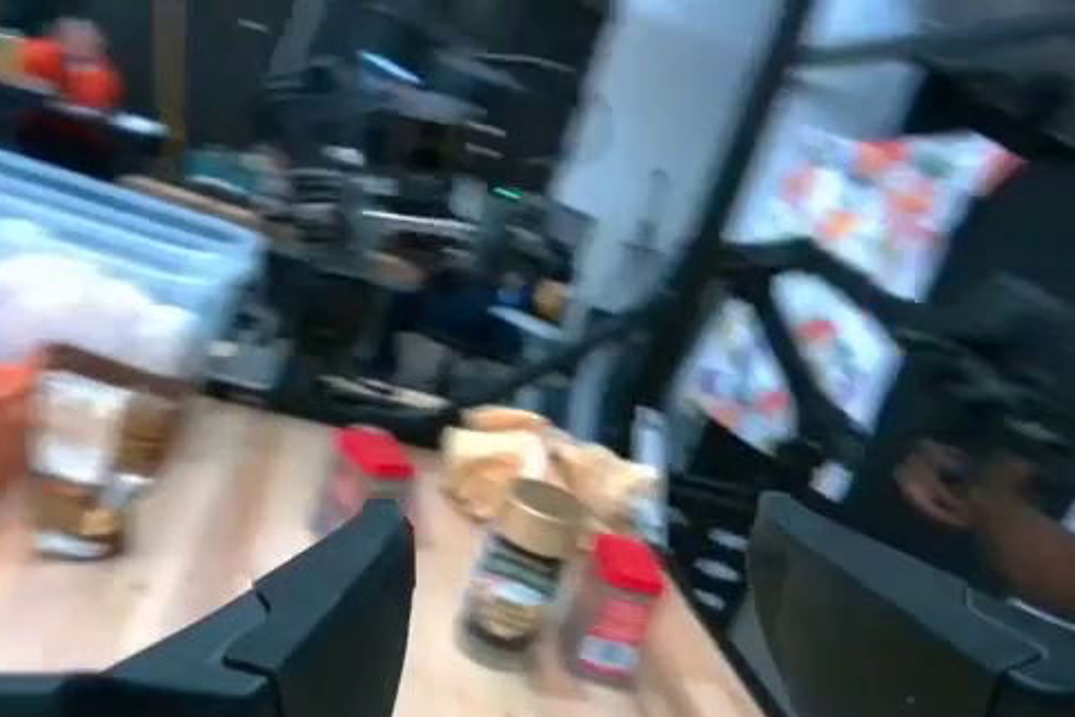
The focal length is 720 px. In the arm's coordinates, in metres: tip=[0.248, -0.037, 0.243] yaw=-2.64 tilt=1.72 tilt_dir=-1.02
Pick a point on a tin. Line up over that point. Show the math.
Tin: at (617, 606)
Spot straight below the gripper: below the image
Error right in the image ≈ 0.107 m
Error up in the image ≈ 0.332 m
Image right, in the arm's axes = (cos(yaw), sin(yaw)) = (cos(-2.64), sin(-2.64)) = (-0.877, -0.481)
Image up, in the arm's axes = (-sin(yaw), cos(yaw)) = (0.481, -0.877)
Move = error right × image right + error up × image up = 0.107 × (-0.877, -0.481) + 0.332 × (0.481, -0.877) = (0.066, -0.343) m
New position = tip + move = (0.248, -0.037) + (0.066, -0.343) = (0.314, -0.380) m
Distance to move = √(0.066² + (-0.343)²) = 0.349 m
Lined up already (within 0.02 m)? 0.349 ≥ 0.02, so no
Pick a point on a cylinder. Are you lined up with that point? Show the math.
Cylinder: at (517, 571)
Spot straight below the gripper: below the image
Error right in the image ≈ 0.035 m
Error up in the image ≈ 0.316 m
Image right, in the arm's axes = (cos(yaw), sin(yaw)) = (cos(-2.64), sin(-2.64)) = (-0.877, -0.481)
Image up, in the arm's axes = (-sin(yaw), cos(yaw)) = (0.481, -0.877)
Move = error right × image right + error up × image up = 0.035 × (-0.877, -0.481) + 0.316 × (0.481, -0.877) = (0.121, -0.294) m
New position = tip + move = (0.248, -0.037) + (0.121, -0.294) = (0.369, -0.331) m
Distance to move = √(0.121² + (-0.294)²) = 0.318 m
Lined up (within 0.02 m)? 0.318 ≥ 0.02, so no
